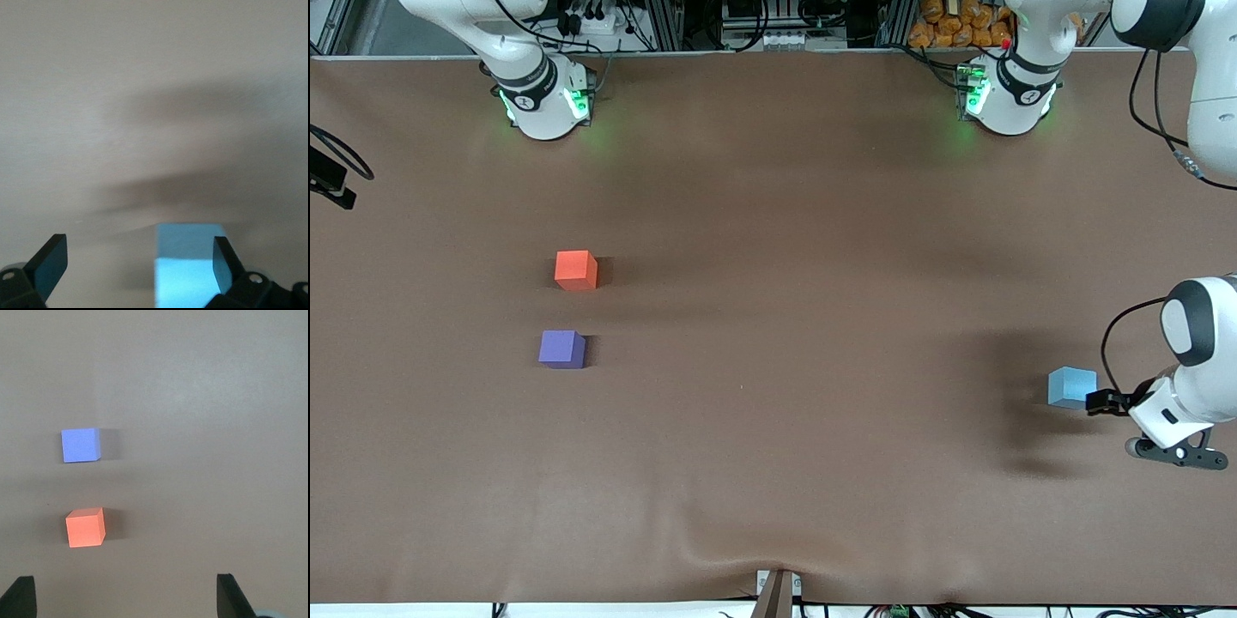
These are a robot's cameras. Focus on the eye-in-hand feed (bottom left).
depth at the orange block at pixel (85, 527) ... 59.2 cm
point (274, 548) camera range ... 66.1 cm
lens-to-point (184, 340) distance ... 60.2 cm
